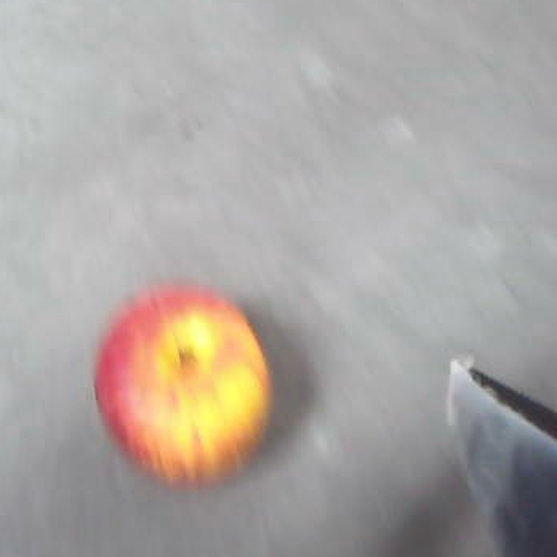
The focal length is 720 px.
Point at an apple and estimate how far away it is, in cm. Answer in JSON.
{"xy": [183, 373], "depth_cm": 27.1}
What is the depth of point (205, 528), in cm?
30.8
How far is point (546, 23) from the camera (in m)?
0.433
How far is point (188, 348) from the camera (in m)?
0.273
